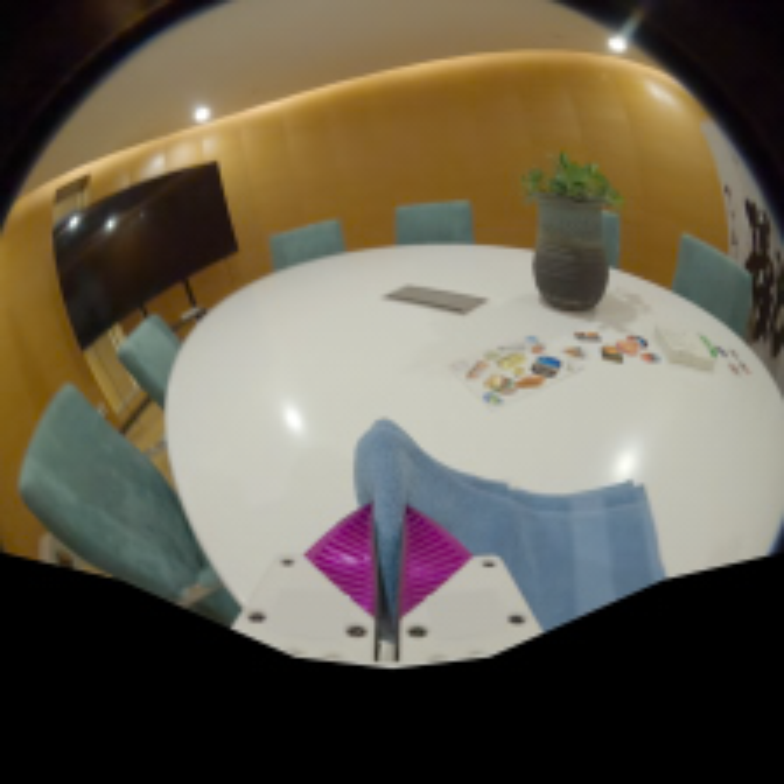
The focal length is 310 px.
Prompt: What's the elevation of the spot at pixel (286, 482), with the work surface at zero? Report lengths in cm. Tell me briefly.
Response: Its height is 0.0 cm.

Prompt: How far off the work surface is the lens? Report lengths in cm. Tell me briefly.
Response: The camera is at 29.5 cm.

